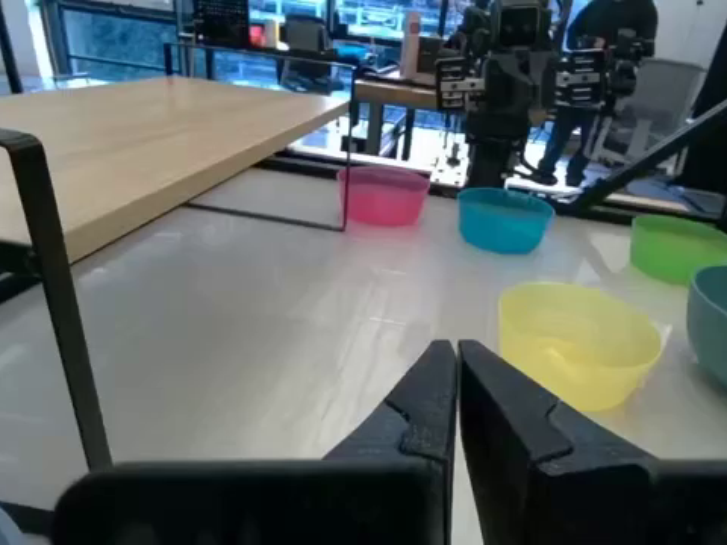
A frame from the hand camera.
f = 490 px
**Question:** Tell me how far into the scene the point at [290, 401] sits, measured from the camera. In millimetres, please. Roughly is fine. Number only.
**Answer:** 339

**Question:** I'm trying to figure out how much farther back the point at [485, 171] is than the point at [343, 397]. Any idea (millimetres)? Roughly is fine. Number only.
**Answer:** 358

**Question:** Depth-wise, the point at [488, 371] or the point at [388, 292]: which comes first?
**Answer:** point at [488, 371]

**Question:** If you measured straight from the point at [343, 397] to the point at [488, 371] with a ruler, what would you get (millimetres)? Roughly is fine. Number only.
**Answer:** 273

**Question:** Which lies at the greater depth: the point at [500, 373] or the point at [421, 504]?
**Answer:** point at [500, 373]

**Question:** If you measured straight from the point at [500, 373] to the point at [388, 292] with a ruler, what would you get (millimetres)? Roughly is fine. Number only.
**Answer:** 407

**Question:** how far is the point at [421, 504] from the point at [290, 401] in real life
In millimetres, please. Roughly is fine. Number only.
**Answer:** 317

